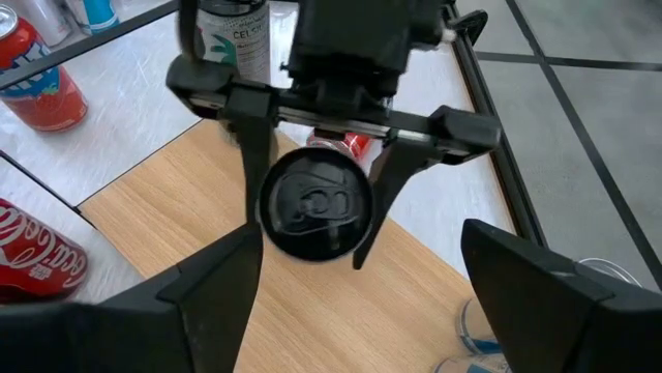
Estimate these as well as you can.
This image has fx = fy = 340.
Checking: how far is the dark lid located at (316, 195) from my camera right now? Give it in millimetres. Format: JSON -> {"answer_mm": 163}
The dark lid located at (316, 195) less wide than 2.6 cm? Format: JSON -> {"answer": false}
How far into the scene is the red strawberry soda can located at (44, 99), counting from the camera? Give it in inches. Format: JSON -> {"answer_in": 13.5}
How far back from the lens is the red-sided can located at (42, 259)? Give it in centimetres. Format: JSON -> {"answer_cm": 25.7}
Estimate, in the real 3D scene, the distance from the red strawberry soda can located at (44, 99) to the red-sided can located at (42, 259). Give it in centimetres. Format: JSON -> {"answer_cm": 18.4}
